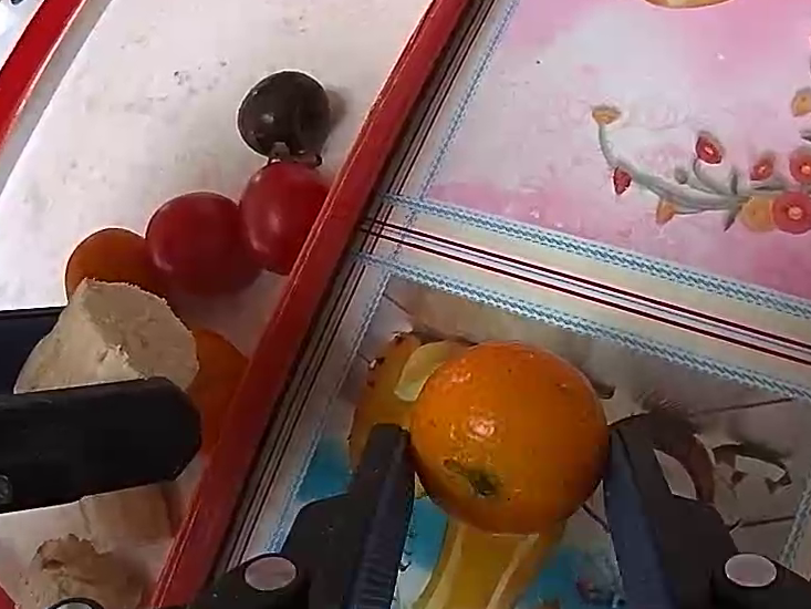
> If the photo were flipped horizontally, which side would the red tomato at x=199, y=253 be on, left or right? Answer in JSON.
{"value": "right"}
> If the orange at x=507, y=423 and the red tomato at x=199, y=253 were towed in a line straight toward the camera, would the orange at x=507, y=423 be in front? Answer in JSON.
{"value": "yes"}
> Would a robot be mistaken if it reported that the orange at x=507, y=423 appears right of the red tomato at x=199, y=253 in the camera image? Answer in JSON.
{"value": "no"}
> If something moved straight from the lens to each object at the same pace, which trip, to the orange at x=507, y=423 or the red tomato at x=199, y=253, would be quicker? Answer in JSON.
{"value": "the orange"}
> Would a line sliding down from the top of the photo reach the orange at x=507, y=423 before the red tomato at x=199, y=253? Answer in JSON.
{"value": "no"}
